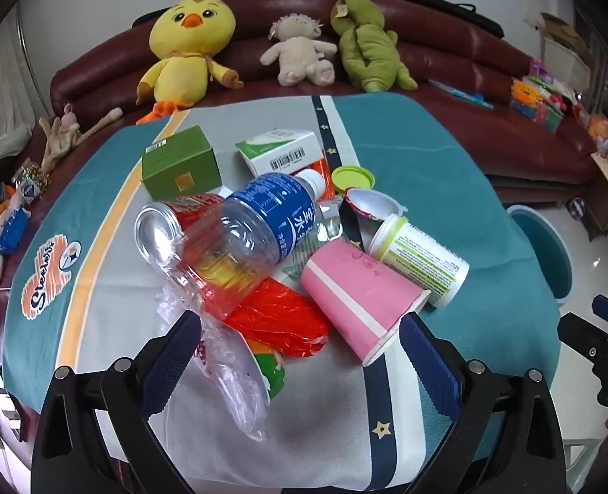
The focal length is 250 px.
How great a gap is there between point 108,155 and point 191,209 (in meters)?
0.501

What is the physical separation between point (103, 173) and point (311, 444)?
591 mm

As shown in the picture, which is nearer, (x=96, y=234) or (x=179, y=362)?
(x=179, y=362)

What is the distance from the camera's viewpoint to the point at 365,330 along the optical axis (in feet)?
0.489

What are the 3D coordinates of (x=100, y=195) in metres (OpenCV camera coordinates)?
(-0.384, -0.099, 0.342)

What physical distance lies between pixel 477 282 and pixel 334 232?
170 mm

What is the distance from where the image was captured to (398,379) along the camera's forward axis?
0.568 feet

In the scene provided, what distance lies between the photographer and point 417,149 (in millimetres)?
366

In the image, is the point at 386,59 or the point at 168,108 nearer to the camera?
the point at 168,108

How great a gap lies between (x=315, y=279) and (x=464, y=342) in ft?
0.520

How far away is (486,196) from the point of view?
28.7 cm

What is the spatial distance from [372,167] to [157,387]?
1.153 ft

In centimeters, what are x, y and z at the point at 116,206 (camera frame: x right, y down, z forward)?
(-30.5, -6.7, 31.6)

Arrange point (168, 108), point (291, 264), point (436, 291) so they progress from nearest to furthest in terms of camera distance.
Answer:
point (436, 291), point (291, 264), point (168, 108)

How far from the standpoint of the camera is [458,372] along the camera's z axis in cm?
6.2

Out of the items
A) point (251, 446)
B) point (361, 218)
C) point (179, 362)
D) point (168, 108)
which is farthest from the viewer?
point (168, 108)

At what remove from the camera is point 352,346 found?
0.162 m

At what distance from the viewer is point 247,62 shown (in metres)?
0.753

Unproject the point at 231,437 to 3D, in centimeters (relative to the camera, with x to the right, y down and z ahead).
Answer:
(-5.7, 15.2, 14.7)

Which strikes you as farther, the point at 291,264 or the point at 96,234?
the point at 96,234

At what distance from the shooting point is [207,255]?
0.150 m

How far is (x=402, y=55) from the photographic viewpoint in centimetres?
79.9

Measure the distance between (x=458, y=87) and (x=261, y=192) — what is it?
4.453 feet
